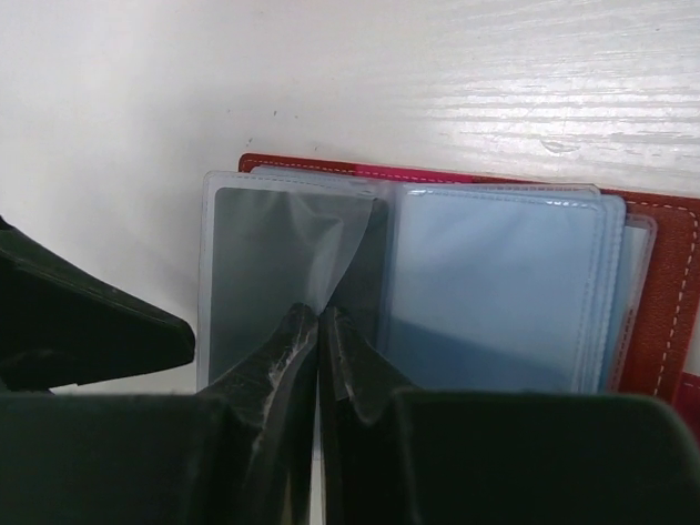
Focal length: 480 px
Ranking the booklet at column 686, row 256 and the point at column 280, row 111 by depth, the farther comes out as the point at column 280, row 111.
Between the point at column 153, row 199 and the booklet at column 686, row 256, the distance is 22 cm.
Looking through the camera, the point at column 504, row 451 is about 3 cm away.
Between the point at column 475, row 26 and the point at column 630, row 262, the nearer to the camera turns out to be the point at column 630, row 262.
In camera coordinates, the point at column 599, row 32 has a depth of 12 cm.
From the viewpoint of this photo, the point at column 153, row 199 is 24 cm away.
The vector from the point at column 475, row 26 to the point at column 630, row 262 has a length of 8 cm.
